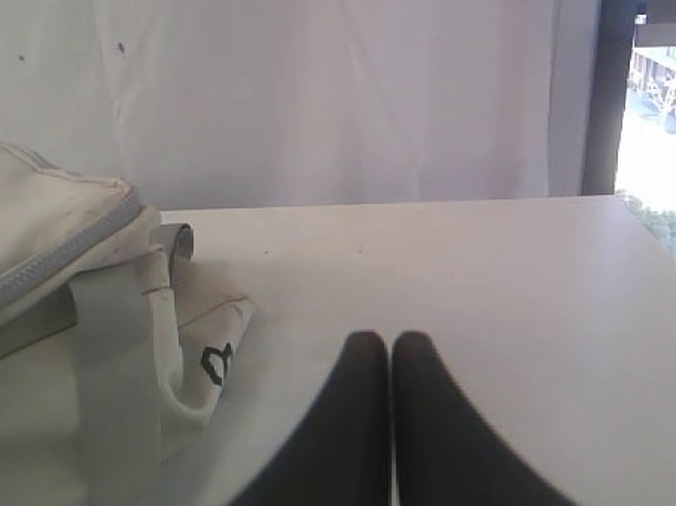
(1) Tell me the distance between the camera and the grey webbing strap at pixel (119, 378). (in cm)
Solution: From the lens, the grey webbing strap at pixel (119, 378) is about 40.5 cm away.
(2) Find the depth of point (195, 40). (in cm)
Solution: The range from the camera to point (195, 40) is 73.6 cm.
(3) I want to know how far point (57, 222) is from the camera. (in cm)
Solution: Along the camera's viewing axis, point (57, 222) is 41.7 cm out.
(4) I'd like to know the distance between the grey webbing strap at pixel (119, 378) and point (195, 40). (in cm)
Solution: The vector from the grey webbing strap at pixel (119, 378) to point (195, 40) has a length of 43.5 cm.
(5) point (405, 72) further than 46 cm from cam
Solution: yes
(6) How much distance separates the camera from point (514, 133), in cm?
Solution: In this image, the depth of point (514, 133) is roughly 80.7 cm.
